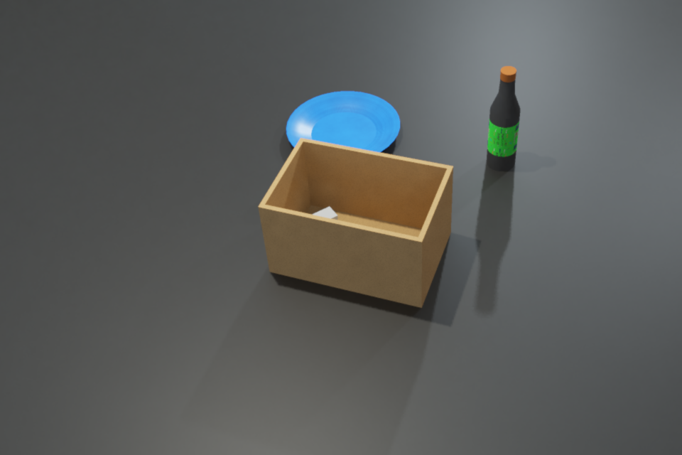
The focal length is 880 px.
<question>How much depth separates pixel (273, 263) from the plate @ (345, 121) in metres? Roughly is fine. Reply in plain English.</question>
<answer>The offset in depth of the plate @ (345, 121) relative to pixel (273, 263) is 0.3 m.</answer>
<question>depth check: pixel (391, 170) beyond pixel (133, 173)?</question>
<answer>nope</answer>
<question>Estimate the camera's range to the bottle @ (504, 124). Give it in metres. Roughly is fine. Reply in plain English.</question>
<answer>In camera coordinates, the bottle @ (504, 124) has a depth of 1.8 m.</answer>
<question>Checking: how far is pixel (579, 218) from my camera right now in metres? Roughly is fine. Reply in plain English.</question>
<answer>The scene depth at pixel (579, 218) is 1.7 m.</answer>
